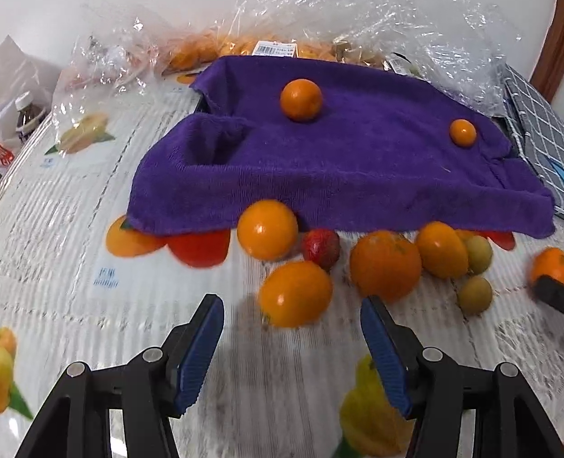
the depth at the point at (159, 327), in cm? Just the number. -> 13.1
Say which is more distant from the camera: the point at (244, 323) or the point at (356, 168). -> point at (356, 168)
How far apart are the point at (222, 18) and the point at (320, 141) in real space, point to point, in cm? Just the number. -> 28.9
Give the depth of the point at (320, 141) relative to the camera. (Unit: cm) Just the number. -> 23.2
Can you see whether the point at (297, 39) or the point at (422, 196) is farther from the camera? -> point at (297, 39)
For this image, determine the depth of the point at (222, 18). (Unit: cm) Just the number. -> 32.7
